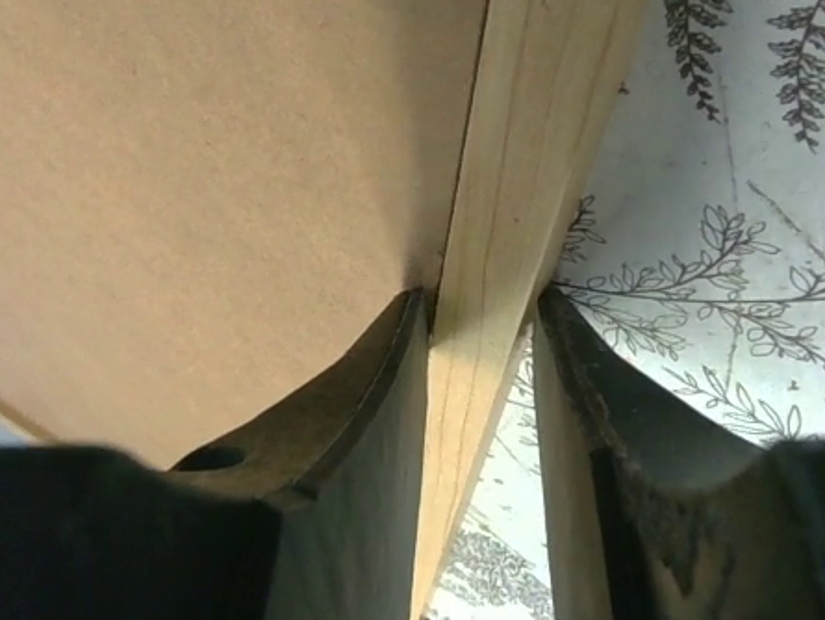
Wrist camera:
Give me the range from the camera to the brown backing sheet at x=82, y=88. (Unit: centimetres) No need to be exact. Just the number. 16
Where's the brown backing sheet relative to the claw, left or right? left
